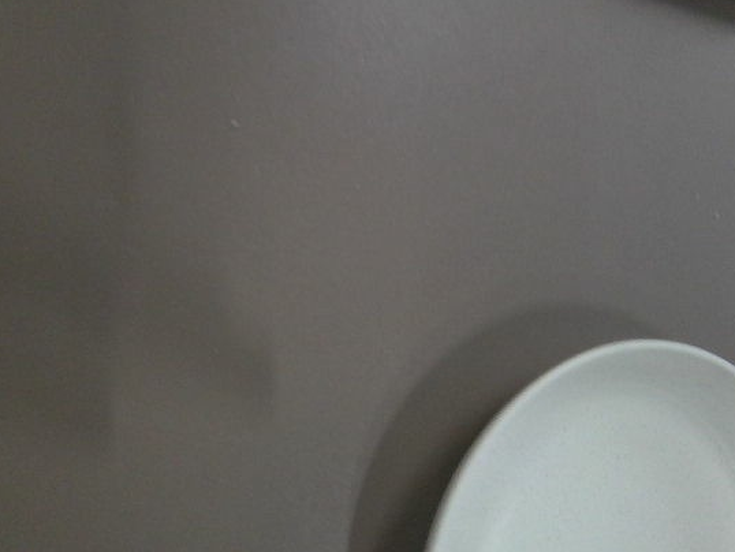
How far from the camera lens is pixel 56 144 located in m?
0.19

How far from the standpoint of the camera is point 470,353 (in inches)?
9.38

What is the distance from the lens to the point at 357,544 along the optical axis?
221mm

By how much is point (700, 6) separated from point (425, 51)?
0.473 feet

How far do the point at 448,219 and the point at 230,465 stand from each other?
0.11 m

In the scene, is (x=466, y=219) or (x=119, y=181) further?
(x=466, y=219)

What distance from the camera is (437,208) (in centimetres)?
23.2

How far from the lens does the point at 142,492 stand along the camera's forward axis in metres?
0.20

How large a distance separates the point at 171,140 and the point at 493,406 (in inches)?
5.90

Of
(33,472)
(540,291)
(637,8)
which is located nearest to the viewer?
(33,472)

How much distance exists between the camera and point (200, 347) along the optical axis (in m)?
0.20

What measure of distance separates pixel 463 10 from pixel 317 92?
0.07 metres

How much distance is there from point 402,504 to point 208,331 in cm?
9.3

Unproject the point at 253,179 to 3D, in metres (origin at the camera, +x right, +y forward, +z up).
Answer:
(-0.038, 0.210, 0.032)

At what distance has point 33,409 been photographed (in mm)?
188

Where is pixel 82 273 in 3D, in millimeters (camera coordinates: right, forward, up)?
(-87, 194, 1)

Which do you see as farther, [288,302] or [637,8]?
[637,8]

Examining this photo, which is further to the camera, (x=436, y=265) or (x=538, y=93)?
(x=538, y=93)

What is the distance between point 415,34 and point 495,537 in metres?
0.19

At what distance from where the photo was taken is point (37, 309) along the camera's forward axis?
19.0 centimetres

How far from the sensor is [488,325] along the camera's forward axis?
0.790 feet

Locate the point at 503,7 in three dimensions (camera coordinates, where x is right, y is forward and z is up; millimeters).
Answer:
(53, 247, 105)

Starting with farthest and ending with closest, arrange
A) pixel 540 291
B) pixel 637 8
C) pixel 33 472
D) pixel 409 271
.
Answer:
1. pixel 637 8
2. pixel 540 291
3. pixel 409 271
4. pixel 33 472
